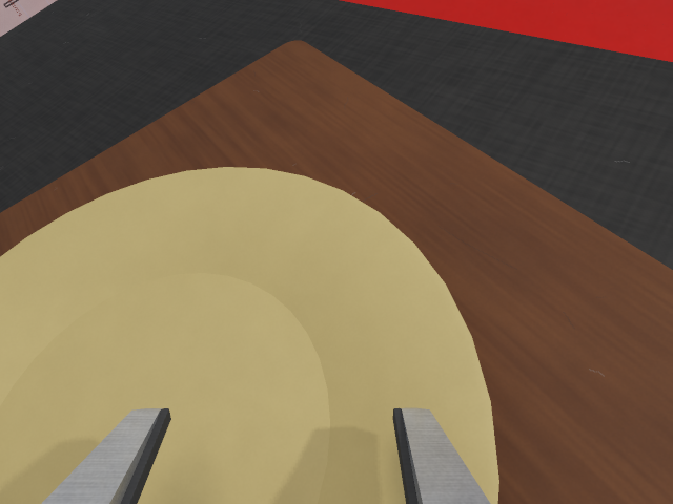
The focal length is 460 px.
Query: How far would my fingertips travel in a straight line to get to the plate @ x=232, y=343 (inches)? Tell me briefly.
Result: 2.3 inches from the fingertips.
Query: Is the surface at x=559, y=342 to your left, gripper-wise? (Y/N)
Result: N
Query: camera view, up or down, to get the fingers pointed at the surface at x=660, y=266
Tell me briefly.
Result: Up, in the camera frame.
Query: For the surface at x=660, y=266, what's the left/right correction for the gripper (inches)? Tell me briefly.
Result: From here, 5.2 inches to the right.
